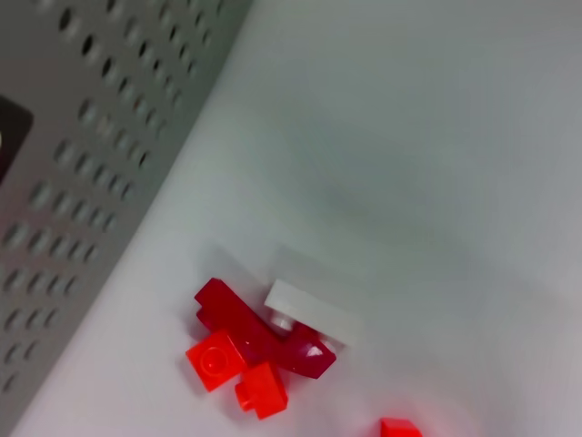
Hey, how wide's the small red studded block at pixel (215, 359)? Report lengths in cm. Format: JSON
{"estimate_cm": 1.4}
